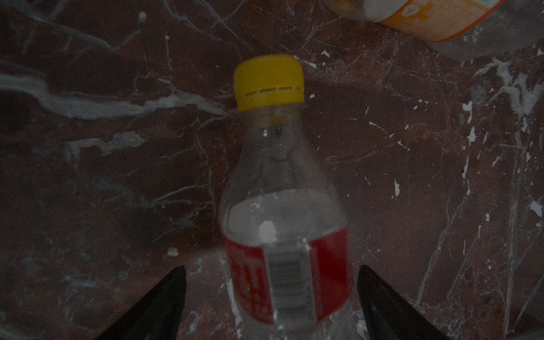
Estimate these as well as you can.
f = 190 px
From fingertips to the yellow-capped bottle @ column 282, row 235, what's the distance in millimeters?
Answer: 40 millimetres
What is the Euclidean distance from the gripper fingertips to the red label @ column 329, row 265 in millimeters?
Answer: 38 millimetres
